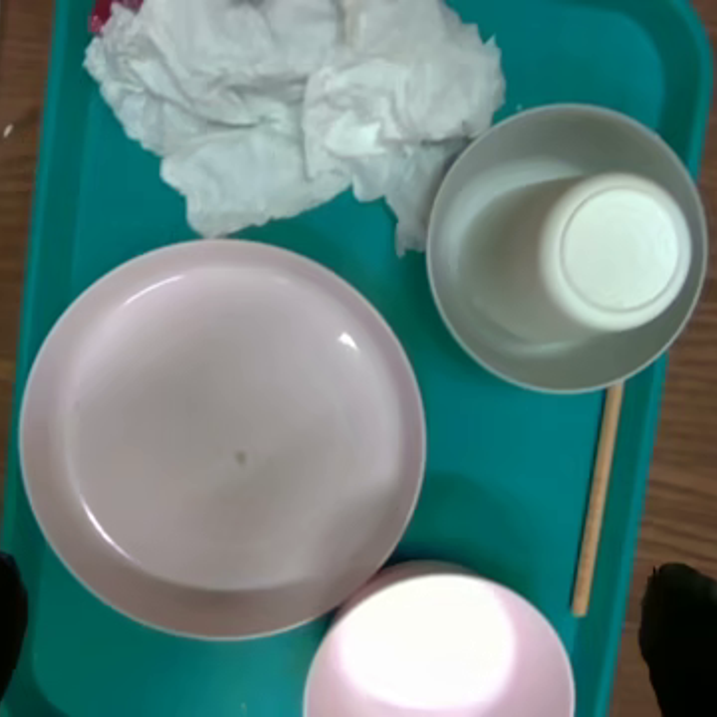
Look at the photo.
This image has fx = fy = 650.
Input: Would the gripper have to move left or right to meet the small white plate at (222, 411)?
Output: The lateral correction needed for the small white plate at (222, 411) is to the left.
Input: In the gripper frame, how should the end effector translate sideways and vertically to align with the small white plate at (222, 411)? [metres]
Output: To line the gripper up with the small white plate at (222, 411) in its own frame, it should move 0.054 metres to the left and 0.086 metres down.
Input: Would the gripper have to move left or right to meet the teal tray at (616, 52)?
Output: The lateral correction needed for the teal tray at (616, 52) is to the right.
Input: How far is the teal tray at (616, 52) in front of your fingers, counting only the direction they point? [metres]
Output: The remaining forward travel before the fingers are even with the teal tray at (616, 52) is 0.269 metres.
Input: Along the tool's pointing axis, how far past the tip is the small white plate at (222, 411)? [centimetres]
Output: In the pointing direction, the distance still to close between the jaws and the small white plate at (222, 411) is 19.7 centimetres.
